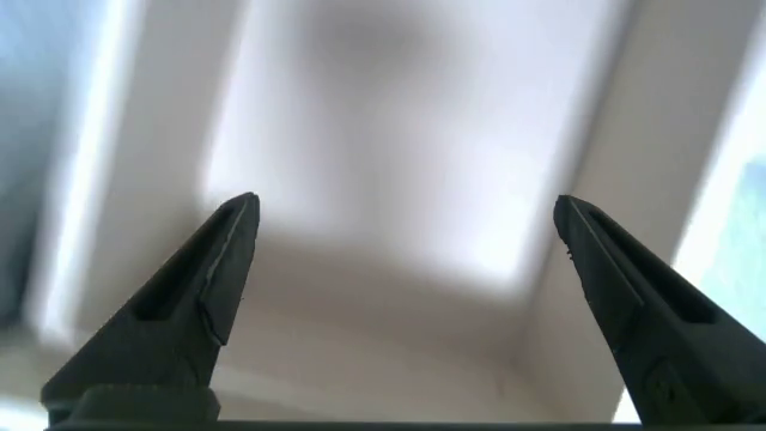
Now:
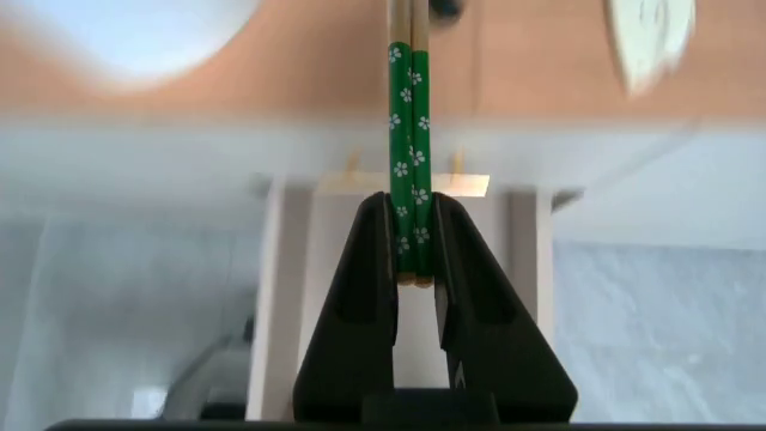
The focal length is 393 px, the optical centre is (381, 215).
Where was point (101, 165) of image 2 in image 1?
out of view
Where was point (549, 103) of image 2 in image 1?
out of view
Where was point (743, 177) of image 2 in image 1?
out of view
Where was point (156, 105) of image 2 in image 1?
out of view
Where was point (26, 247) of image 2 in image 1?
out of view
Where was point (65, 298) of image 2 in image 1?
out of view
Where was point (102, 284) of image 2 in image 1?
out of view
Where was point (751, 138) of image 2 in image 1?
out of view
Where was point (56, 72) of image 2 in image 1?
out of view
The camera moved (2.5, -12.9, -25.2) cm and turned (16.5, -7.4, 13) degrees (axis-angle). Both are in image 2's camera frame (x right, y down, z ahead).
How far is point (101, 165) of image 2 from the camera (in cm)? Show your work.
In image 1: out of view, so can't triangulate
Depth by eye ≈ 35.9 cm
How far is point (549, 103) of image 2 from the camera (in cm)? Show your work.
In image 1: out of view, so can't triangulate
Depth by eye ≈ 23.7 cm
